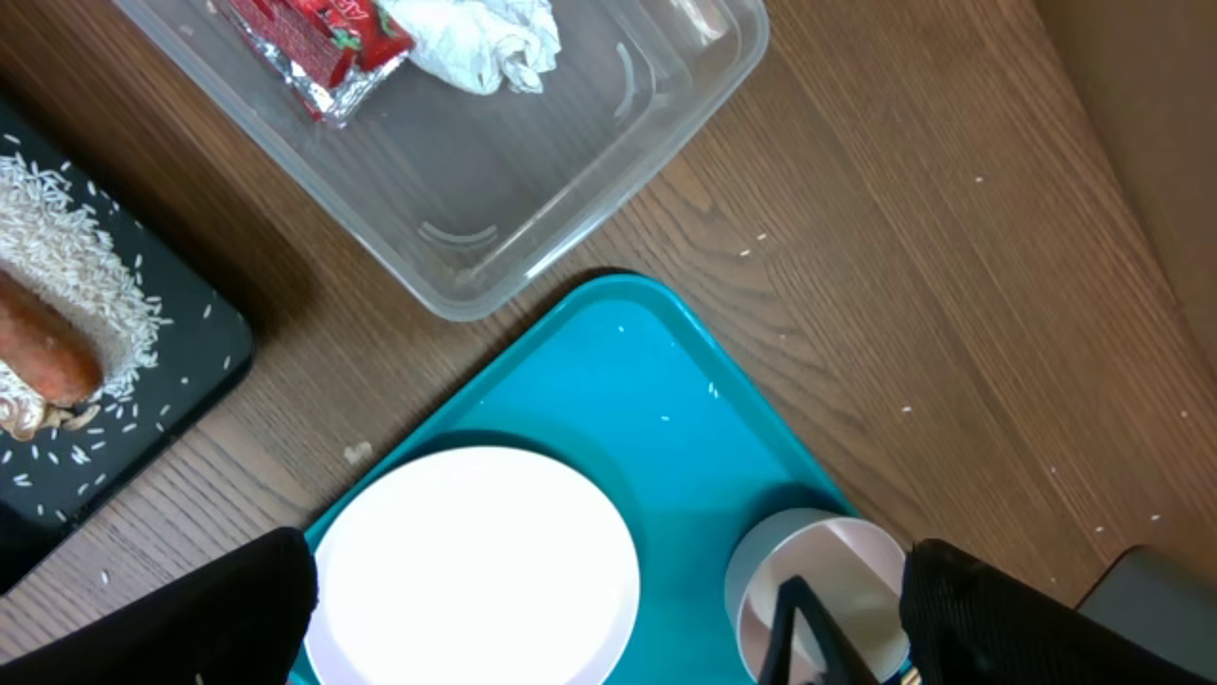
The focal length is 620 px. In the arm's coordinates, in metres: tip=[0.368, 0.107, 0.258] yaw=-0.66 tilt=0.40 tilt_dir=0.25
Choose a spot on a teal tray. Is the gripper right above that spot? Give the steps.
Teal tray: pixel (615, 391)
Going straight down, the gripper lands at: (491, 342)
Error right in the image ≈ 0.071 m
Error up in the image ≈ -0.031 m
Image right, in the arm's axes = (cos(yaw), sin(yaw)) = (cos(-0.66), sin(-0.66)) = (0.790, -0.613)
Image up, in the arm's axes = (-sin(yaw), cos(yaw)) = (0.613, 0.790)
Move = error right × image right + error up × image up = 0.071 × (0.790, -0.613) + (-0.031) × (0.613, 0.790) = (0.037, -0.068) m
Goal = tip + move = (0.368, 0.107) + (0.037, -0.068) = (0.405, 0.039) m
Length of the move = √(0.037² + (-0.068)²) = 0.077 m
Lined up (within 0.02 m)? 0.077 ≥ 0.02, so no
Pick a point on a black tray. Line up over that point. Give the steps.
Black tray: pixel (204, 343)
Going straight down, the gripper lands at: (491, 342)
Error right in the image ≈ -0.139 m
Error up in the image ≈ 0.005 m
Image right, in the arm's axes = (cos(yaw), sin(yaw)) = (cos(-0.66), sin(-0.66)) = (0.790, -0.613)
Image up, in the arm's axes = (-sin(yaw), cos(yaw)) = (0.613, 0.790)
Move = error right × image right + error up × image up = -0.139 × (0.790, -0.613) + 0.005 × (0.613, 0.790) = (-0.107, 0.089) m
Goal = tip + move = (0.368, 0.107) + (-0.107, 0.089) = (0.261, 0.196) m
Length of the move = √((-0.107)² + 0.089²) = 0.139 m
Lined up before moving (within 0.02 m)? 0.139 ≥ 0.02, so no
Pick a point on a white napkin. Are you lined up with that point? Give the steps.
White napkin: pixel (487, 39)
Going straight down, the gripper lands at: (491, 342)
Error right in the image ≈ -0.002 m
Error up in the image ≈ 0.144 m
Image right, in the arm's axes = (cos(yaw), sin(yaw)) = (cos(-0.66), sin(-0.66)) = (0.790, -0.613)
Image up, in the arm's axes = (-sin(yaw), cos(yaw)) = (0.613, 0.790)
Move = error right × image right + error up × image up = -0.002 × (0.790, -0.613) + 0.144 × (0.613, 0.790) = (0.087, 0.115) m
Goal = tip + move = (0.368, 0.107) + (0.087, 0.115) = (0.455, 0.222) m
Length of the move = √(0.087² + 0.115²) = 0.144 m
Lined up (within 0.02 m)? 0.144 ≥ 0.02, so no
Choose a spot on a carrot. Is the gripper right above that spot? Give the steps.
Carrot: pixel (48, 354)
Going straight down, the gripper lands at: (491, 342)
Error right in the image ≈ -0.199 m
Error up in the image ≈ 0.002 m
Image right, in the arm's axes = (cos(yaw), sin(yaw)) = (cos(-0.66), sin(-0.66)) = (0.790, -0.613)
Image up, in the arm's axes = (-sin(yaw), cos(yaw)) = (0.613, 0.790)
Move = error right × image right + error up × image up = -0.199 × (0.790, -0.613) + 0.002 × (0.613, 0.790) = (-0.156, 0.124) m
Goal = tip + move = (0.368, 0.107) + (-0.156, 0.124) = (0.212, 0.231) m
Length of the move = √((-0.156)² + 0.124²) = 0.199 m
Lined up (within 0.02 m)? 0.199 ≥ 0.02, so no
